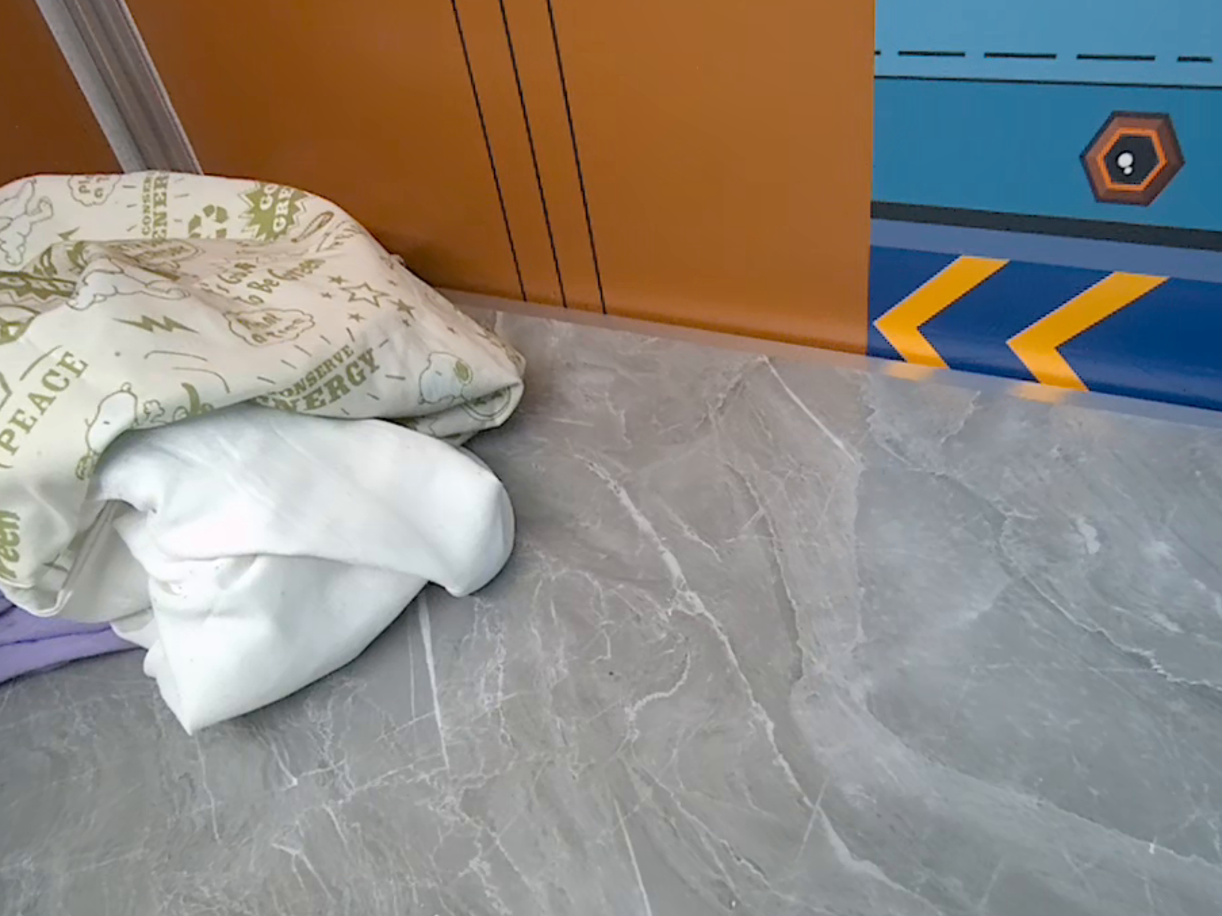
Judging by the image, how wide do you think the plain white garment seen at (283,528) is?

17.1 centimetres

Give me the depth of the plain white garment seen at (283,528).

40.7 centimetres

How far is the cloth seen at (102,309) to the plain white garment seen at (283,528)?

12.6 centimetres

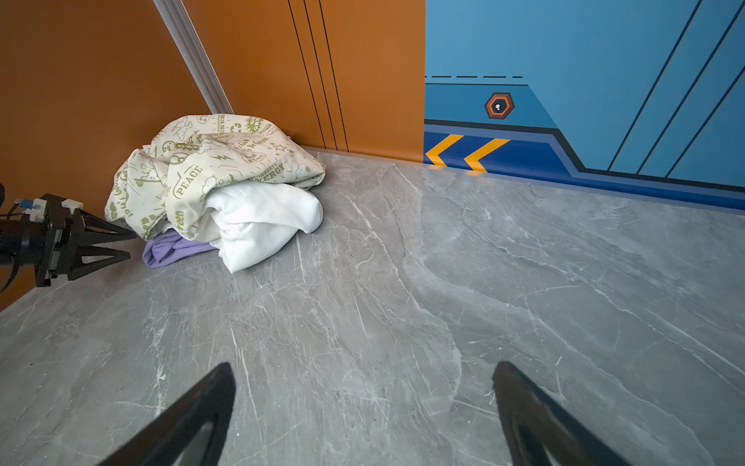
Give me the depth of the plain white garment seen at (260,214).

41.3 centimetres

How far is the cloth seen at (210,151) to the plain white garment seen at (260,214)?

12.9 centimetres

